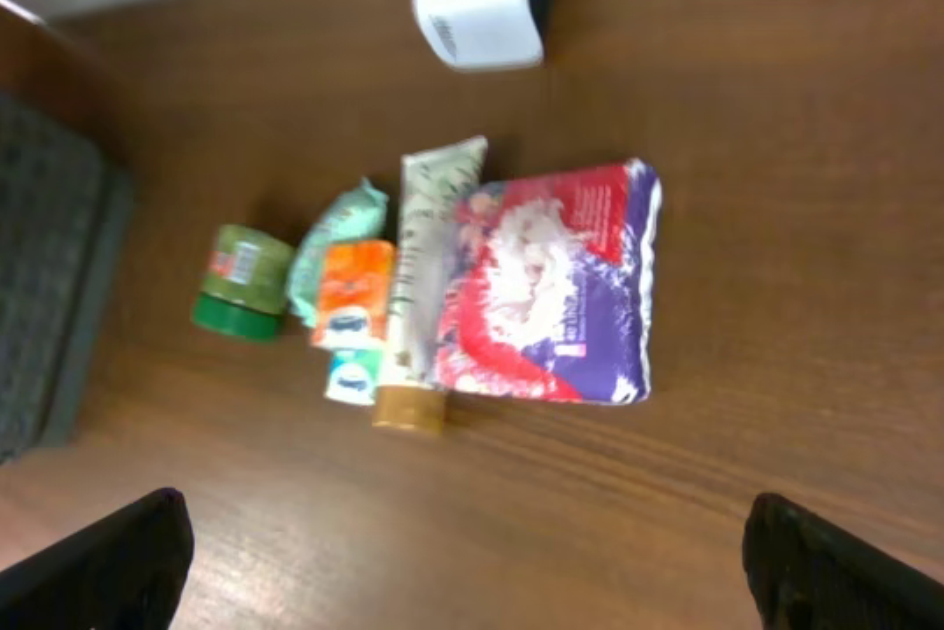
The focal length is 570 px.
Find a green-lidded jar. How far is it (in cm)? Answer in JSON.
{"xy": [243, 299], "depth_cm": 44.6}
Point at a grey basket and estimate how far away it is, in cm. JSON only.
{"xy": [20, 197], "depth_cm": 53.9}
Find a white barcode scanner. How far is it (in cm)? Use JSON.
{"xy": [479, 30], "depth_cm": 40.4}
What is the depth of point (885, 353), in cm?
28.7
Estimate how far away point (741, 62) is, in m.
0.351
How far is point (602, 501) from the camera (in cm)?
33.9
